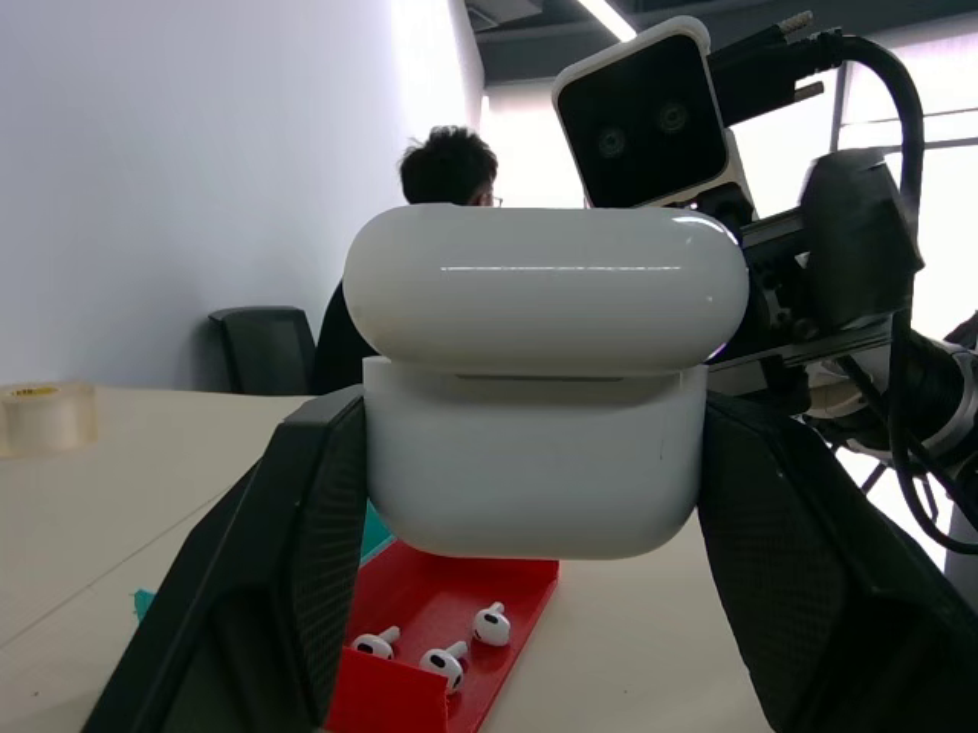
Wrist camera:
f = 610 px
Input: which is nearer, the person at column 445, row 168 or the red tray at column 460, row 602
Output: The red tray is nearer.
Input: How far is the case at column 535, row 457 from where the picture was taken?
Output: Around 8.5 cm.
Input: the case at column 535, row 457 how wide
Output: I'd estimate 5.0 cm.
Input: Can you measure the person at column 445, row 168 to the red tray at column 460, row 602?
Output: It's about 87.9 cm.
